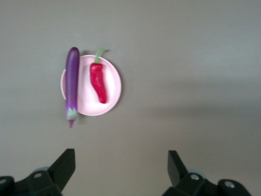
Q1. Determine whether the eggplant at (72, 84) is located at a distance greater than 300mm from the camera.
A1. yep

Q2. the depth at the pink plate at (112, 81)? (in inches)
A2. 20.6in

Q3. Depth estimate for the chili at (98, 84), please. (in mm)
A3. 500mm

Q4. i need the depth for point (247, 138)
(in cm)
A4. 54.2cm

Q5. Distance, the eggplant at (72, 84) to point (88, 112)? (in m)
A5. 0.112m

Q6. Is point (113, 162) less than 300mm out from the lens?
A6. nope

